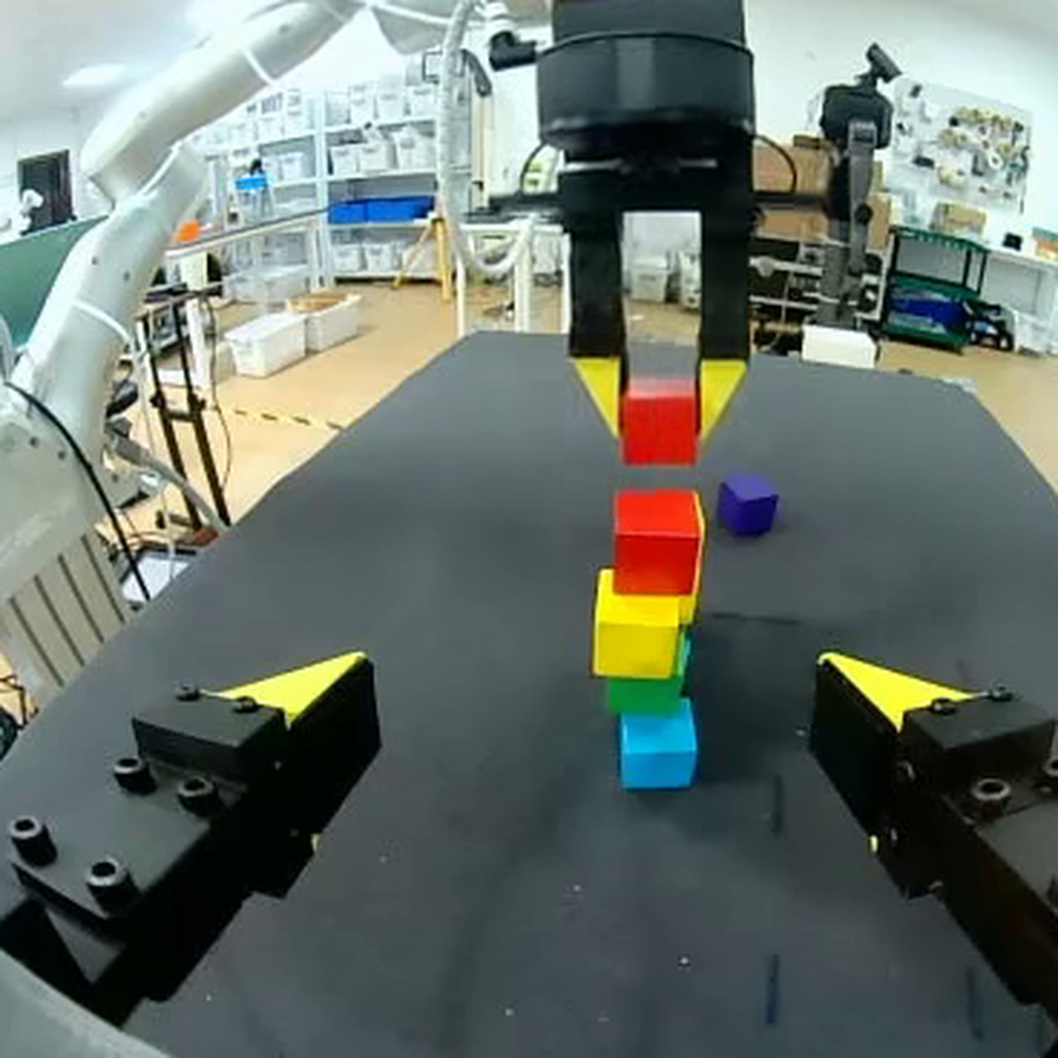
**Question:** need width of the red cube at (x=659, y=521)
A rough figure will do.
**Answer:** 3 cm.

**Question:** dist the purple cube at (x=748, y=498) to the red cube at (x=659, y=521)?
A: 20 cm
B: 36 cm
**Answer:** A: 20 cm

